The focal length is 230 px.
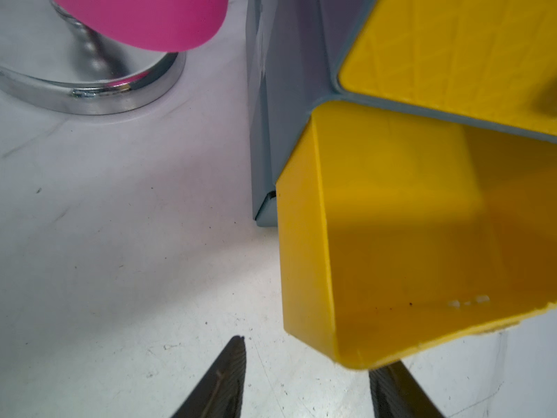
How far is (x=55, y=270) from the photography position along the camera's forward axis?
16.6cm

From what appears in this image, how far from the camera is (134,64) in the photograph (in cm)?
19.5

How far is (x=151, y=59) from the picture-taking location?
7.90 inches

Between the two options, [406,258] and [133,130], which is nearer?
[406,258]

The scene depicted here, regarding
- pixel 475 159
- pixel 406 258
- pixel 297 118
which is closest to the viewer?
pixel 297 118

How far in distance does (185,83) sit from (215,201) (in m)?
0.112

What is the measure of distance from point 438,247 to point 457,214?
0.032m

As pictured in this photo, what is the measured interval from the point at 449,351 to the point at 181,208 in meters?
0.290

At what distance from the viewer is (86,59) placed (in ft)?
0.613

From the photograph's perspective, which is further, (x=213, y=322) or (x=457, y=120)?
(x=213, y=322)

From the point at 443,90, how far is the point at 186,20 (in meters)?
0.104

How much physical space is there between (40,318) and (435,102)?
233mm

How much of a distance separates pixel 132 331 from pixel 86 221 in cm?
7.8

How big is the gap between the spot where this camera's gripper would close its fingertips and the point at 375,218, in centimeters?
8.7

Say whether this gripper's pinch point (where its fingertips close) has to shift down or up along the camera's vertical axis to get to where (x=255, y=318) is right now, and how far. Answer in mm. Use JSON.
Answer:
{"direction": "down", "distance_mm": 30}

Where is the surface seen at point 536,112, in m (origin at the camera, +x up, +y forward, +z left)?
(0.033, 0.077, -0.095)

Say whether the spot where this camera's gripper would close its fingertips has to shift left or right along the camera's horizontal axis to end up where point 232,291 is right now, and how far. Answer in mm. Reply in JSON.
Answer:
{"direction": "left", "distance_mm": 44}

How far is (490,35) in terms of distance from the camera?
0.054 m

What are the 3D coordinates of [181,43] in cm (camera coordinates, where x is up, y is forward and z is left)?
(7.1, 11.2, 4.4)

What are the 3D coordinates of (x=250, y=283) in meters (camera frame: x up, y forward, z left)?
(-0.057, 0.193, 0.021)

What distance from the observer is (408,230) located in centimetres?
15.0

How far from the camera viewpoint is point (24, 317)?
0.511 feet

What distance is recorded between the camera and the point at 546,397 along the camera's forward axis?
0.244 meters

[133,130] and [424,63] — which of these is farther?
[133,130]

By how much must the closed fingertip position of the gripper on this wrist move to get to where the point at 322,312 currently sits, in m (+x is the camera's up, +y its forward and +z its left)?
(0.019, -0.019, -0.005)

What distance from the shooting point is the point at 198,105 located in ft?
0.739

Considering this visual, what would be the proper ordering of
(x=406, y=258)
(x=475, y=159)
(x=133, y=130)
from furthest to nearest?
(x=133, y=130) → (x=475, y=159) → (x=406, y=258)
